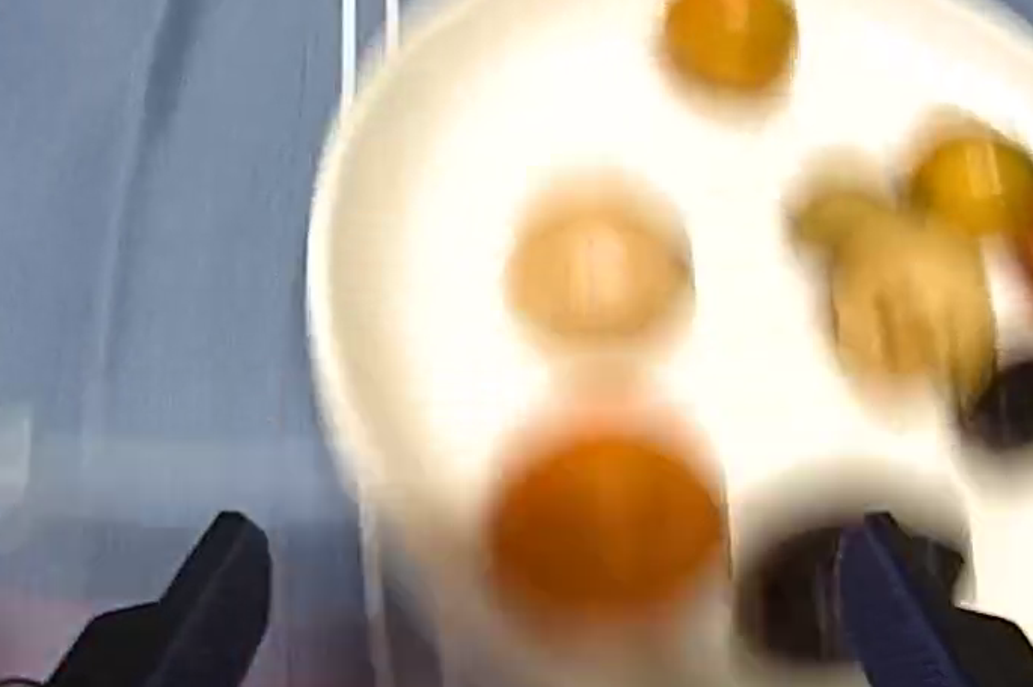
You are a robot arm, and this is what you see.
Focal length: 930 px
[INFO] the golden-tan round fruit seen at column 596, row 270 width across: 0.04 m
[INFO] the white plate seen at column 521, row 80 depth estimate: 0.24 m
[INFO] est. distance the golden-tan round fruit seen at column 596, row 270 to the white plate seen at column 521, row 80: 0.07 m
